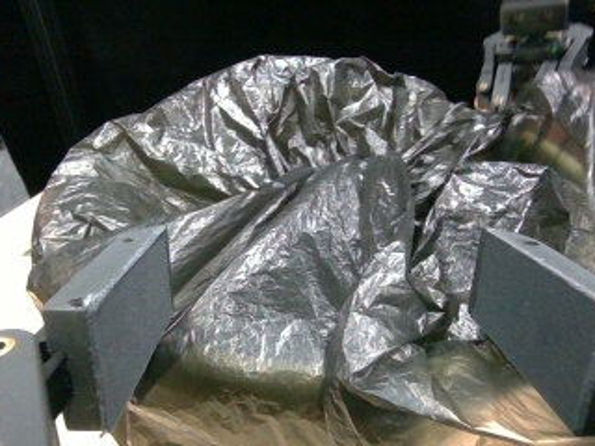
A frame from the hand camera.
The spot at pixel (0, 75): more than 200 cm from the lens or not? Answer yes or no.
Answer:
No.
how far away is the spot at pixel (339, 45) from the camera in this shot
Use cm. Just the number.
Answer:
125.3
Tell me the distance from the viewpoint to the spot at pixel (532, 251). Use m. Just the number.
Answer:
0.082
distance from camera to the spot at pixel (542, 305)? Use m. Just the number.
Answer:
0.077
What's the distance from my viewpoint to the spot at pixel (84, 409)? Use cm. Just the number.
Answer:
6.6
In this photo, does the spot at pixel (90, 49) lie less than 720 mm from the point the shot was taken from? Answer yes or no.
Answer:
No.
